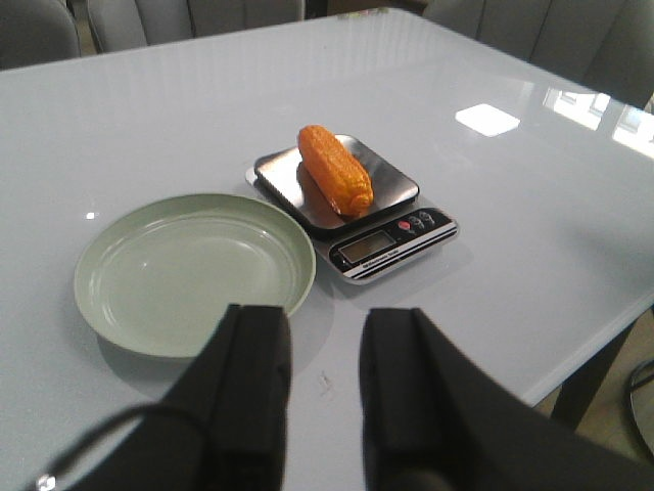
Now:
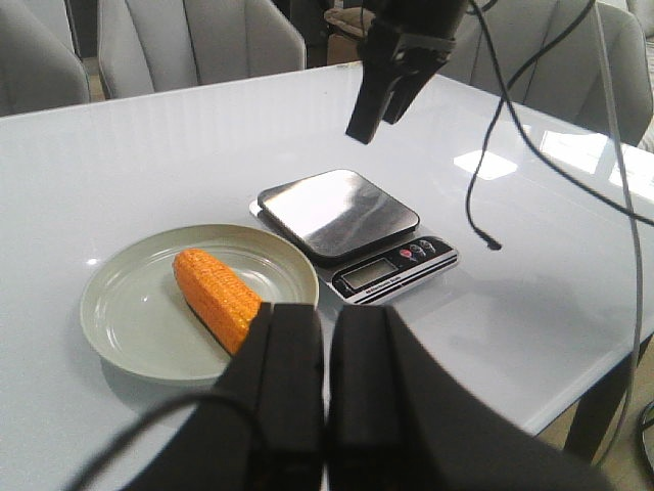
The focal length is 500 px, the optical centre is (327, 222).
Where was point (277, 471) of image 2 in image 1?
on the gripper
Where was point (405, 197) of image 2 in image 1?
[404, 164]
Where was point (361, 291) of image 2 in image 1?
[358, 265]
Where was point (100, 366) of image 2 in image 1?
[97, 342]
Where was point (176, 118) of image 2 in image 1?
[169, 75]
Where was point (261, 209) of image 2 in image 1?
[257, 177]
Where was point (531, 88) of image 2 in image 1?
[538, 46]
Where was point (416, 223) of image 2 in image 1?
[416, 194]
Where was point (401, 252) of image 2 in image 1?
[399, 224]
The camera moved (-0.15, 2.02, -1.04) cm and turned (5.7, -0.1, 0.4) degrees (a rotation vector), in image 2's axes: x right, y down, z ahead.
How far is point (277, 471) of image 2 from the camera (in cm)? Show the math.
Same point in image 1: it moves with the camera, so can't triangulate
Depth ≈ 7.2 cm
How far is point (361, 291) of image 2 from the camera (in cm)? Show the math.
Same point in image 1: (358, 265)
Lens distortion: small
Corrected for the turn = (358, 265) rotated by (-5.7, 0.1, -0.4) degrees = (360, 315)
Parallax in y = 315 − 291 = 24 px
Pixels from centre = 315 − 222 = 93 px
Depth = (focal length × move down − pixels from centre × move ahead) / parallax = (500 × 2.02 − 93 × (-1.04)) / 24 = (1010 − (-96.72)) / 24 = 1106.72 / 24 = 46.1 cm
